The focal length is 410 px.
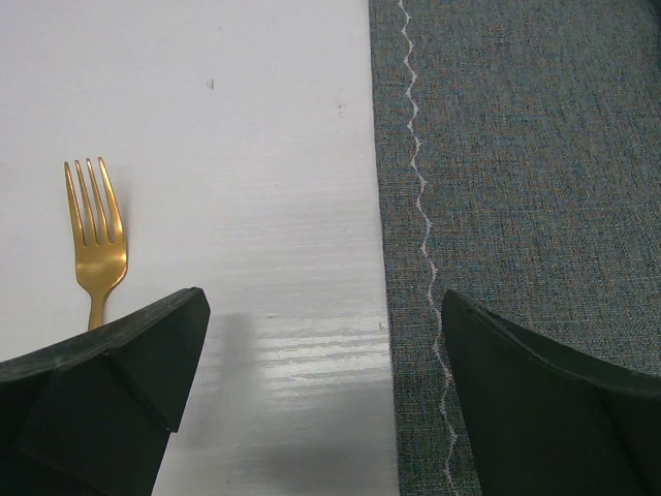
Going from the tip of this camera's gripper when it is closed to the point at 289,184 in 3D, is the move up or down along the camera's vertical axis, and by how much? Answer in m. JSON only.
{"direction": "up", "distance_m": 0.051}

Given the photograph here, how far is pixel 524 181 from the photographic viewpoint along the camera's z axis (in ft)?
0.666

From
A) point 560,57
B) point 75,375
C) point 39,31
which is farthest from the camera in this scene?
point 39,31

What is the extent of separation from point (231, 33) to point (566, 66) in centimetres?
19.7

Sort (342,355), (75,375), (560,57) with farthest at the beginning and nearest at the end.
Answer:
(560,57), (342,355), (75,375)

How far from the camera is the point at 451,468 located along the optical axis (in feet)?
0.536

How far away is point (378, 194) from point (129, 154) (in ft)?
0.451

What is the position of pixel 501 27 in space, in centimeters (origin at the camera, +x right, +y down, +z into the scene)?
(9.9, -13.3, 23.7)

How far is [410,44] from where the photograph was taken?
23.6 cm

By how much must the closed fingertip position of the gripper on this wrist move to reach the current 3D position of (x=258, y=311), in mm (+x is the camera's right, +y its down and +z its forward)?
(-31, 11, 39)

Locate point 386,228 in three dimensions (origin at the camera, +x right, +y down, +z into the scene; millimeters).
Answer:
(25, -11, 199)

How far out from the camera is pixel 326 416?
0.172 meters

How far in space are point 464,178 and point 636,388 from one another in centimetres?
15.6

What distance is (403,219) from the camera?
200mm

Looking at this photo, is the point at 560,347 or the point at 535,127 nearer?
the point at 560,347

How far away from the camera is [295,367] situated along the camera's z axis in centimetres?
17.9

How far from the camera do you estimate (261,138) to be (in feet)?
0.720

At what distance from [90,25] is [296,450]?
0.280 m

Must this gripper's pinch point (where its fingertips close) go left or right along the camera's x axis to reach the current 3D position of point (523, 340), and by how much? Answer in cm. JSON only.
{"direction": "right", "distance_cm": 4.9}

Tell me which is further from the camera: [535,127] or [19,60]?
[19,60]

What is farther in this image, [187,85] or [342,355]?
[187,85]

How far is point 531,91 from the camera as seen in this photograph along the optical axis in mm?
221

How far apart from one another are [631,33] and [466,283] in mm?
183

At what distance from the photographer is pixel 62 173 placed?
21.8 cm

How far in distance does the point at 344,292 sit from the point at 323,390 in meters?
0.044

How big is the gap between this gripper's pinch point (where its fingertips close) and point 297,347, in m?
0.044

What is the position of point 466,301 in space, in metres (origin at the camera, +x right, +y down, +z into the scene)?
(0.041, 0.015, 0.127)
